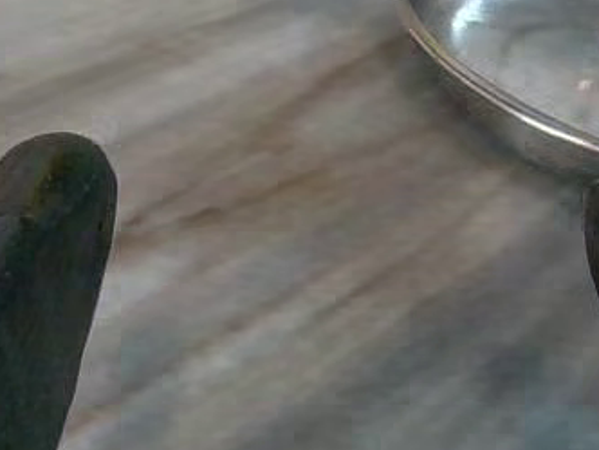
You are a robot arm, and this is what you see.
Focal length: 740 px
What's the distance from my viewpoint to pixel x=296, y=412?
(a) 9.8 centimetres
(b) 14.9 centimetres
(b) 14.9 centimetres

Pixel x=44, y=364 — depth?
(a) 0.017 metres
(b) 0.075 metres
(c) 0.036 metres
(b) 0.075 metres

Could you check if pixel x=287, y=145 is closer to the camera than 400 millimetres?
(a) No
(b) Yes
(b) Yes

